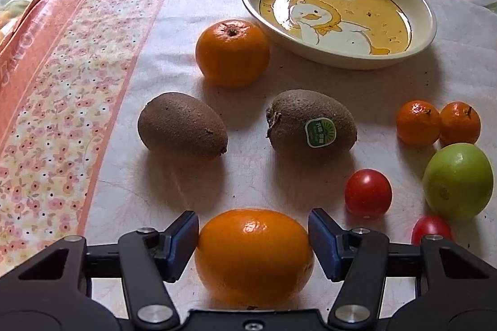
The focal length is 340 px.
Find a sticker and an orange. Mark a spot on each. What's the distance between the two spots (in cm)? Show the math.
Sticker: at (320, 129), depth ≈ 20.7 cm
Orange: at (232, 48), depth ≈ 24.4 cm
Difference across the image ≈ 8.4 cm
Depth difference = 24.4 − 20.7 = 3.7 cm
Total distance = √(difference across the image² + depth difference²) = √(8.4² + 3.7²) = 9.2 cm
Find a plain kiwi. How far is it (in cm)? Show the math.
Pixel: (175, 123)
Edges: (138, 118), (226, 130)
Size in pixels = √((226 − 138)² + (130 − 118)²) = 89 px
True size ≈ 6.0 cm
Depth = focal length × true size / size in pixels = 340 × 6.0 / 89 = 22.9 cm
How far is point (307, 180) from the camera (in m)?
0.229
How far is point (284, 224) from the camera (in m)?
0.138
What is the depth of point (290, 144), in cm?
21.1
